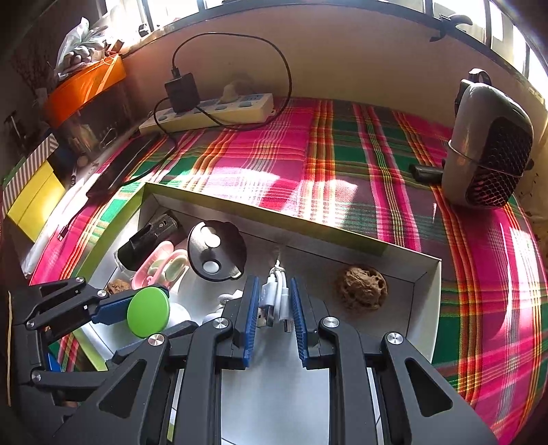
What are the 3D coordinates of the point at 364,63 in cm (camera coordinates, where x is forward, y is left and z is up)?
(25.4, -15.9, 28.8)

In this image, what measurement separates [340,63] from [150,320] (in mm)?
428

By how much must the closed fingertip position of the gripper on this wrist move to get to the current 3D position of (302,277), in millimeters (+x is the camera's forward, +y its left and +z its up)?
(8, -19, 5)

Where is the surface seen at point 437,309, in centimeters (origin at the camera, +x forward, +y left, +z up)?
(7.9, -8.7, -4.2)

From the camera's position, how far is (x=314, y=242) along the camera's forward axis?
13.3 cm

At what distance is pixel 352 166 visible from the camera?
0.675 feet

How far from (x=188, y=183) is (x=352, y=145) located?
0.648 ft

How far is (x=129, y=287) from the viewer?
131 mm

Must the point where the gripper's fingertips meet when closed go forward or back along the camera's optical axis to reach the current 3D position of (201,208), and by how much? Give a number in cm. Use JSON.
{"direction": "forward", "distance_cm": 3.1}

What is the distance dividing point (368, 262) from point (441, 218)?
11.1cm

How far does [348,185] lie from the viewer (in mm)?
187

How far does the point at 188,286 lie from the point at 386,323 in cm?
13.9

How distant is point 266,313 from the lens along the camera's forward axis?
0.366 ft

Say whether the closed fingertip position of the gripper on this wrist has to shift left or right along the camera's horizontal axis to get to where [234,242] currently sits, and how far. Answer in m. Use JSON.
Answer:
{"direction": "left", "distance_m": 0.028}

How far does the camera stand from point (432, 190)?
17.6 cm

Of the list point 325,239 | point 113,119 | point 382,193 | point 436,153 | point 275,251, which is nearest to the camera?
point 325,239

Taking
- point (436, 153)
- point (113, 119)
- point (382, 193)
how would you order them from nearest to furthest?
1. point (382, 193)
2. point (436, 153)
3. point (113, 119)

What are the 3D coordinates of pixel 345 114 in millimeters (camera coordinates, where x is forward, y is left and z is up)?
(288, -116, 184)

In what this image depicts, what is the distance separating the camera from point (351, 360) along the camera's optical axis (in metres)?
0.057

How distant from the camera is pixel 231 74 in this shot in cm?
33.2

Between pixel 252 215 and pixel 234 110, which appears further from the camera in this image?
pixel 234 110

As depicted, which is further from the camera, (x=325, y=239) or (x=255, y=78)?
(x=255, y=78)

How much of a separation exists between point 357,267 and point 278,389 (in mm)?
86

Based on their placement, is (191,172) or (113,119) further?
(113,119)

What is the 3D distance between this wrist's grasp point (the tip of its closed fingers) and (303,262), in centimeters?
2.8

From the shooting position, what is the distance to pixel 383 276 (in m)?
0.126

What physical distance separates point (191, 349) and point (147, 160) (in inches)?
11.91
